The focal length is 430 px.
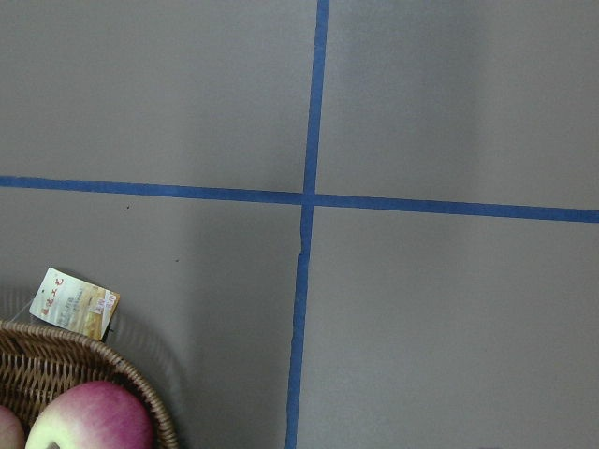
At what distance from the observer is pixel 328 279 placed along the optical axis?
360 mm

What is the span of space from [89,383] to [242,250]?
154 millimetres

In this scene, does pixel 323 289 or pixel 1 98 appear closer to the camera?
pixel 323 289

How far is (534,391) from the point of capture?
33.9 centimetres

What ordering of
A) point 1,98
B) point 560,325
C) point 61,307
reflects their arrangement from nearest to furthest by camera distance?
point 560,325, point 61,307, point 1,98

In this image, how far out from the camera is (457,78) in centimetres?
35.8

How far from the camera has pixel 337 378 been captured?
0.355m

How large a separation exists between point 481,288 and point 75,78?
39.8 centimetres

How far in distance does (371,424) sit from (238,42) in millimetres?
341

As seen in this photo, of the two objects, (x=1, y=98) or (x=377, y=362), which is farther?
(x=1, y=98)

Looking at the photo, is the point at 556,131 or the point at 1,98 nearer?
the point at 556,131

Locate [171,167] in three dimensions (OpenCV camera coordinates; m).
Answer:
(-0.113, -0.048, 0.379)

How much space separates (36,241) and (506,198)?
40.6 cm

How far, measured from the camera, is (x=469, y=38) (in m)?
0.358

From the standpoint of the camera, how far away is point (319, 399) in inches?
14.01

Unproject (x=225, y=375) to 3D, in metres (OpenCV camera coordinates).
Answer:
(-0.064, 0.129, 0.364)

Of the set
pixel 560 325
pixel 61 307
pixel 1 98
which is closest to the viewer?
pixel 560 325

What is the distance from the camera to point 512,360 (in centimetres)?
34.2

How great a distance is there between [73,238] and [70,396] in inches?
5.42

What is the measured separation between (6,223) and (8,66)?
0.478ft

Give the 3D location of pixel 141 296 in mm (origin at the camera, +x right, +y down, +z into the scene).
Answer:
(-138, 64, 375)

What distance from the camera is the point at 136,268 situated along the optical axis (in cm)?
37.7

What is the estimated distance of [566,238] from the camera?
1.125 ft
